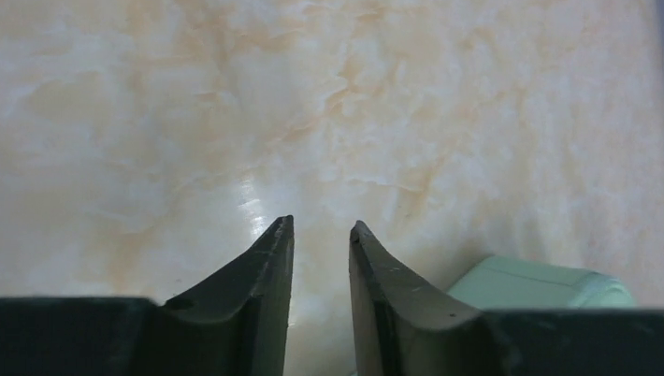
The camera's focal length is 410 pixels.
> How much distance separates the camera from the spot at pixel x=335, y=346?
10.2 inches
> From this vantage point, how far off is the spot at pixel x=642, y=261?
21.6 inches
> What is the distance between the spot at pixel x=468, y=36 and the spot at pixel x=335, y=346, measured point to point?
10.3 inches
> camera to the spot at pixel x=447, y=100 distance pls
12.5 inches
> Can you tell how far the spot at pixel x=468, y=36 is from the camera?
13.0 inches
> Of the spot at pixel x=543, y=339 and the spot at pixel x=178, y=42, which has the smaller depth?
the spot at pixel x=543, y=339
> From the spot at pixel x=447, y=100, how far is the spot at pixel x=543, y=339?
12.0 inches
